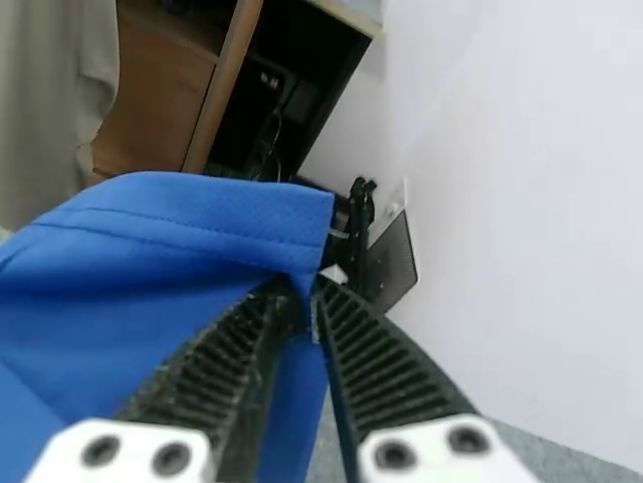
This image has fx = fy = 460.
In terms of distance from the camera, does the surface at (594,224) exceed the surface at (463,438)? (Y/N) Y.
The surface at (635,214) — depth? Somewhere near 0.601 m.
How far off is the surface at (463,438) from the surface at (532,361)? They're about 0.687 m apart.
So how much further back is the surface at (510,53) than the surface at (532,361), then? by 0.361 m
